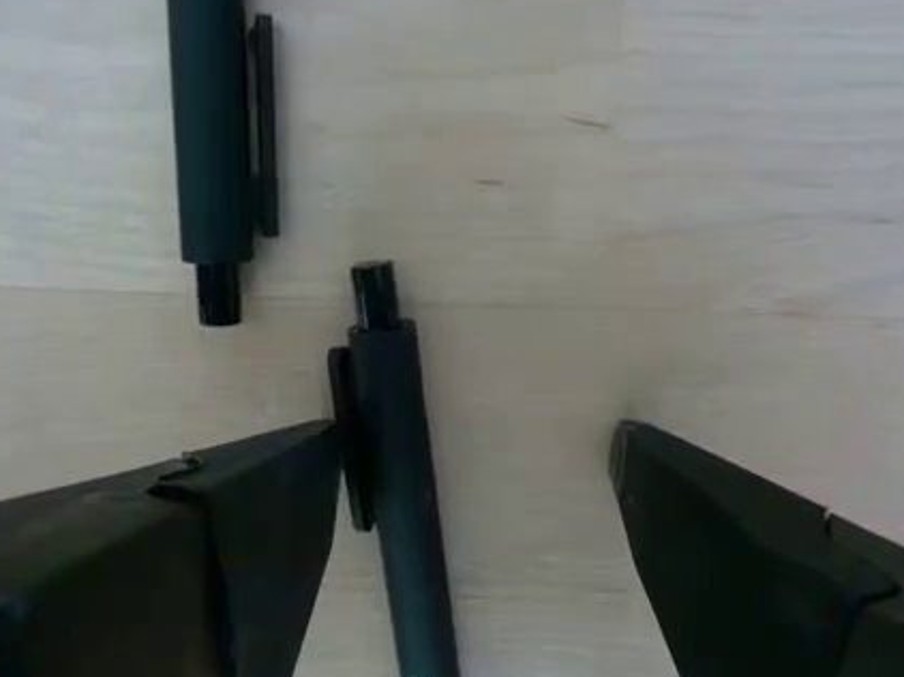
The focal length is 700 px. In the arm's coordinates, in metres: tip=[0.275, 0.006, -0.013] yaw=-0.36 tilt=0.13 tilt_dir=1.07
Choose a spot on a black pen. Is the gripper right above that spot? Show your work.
Black pen: at (403, 517)
Where the gripper would land: (457, 447)
Gap right in the picture ≈ -0.008 m
Gap up in the picture ≈ -0.009 m
Picture right, in the arm's axes = (cos(yaw), sin(yaw)) = (cos(-0.36), sin(-0.36)) = (0.936, -0.352)
Picture up, in the arm's axes = (-sin(yaw), cos(yaw)) = (0.352, 0.936)
Move = gap right × picture right + gap up × picture up = -0.008 × (0.936, -0.352) + (-0.009) × (0.352, 0.936) = (-0.011, -0.006) m
Target = tip + move = (0.275, 0.006) + (-0.011, -0.006) = (0.264, 0.000) m
Distance to move = √((-0.011)² + (-0.006)²) = 0.013 m
Lined up (within 0.02 m)? 0.013 < 0.02, so yes
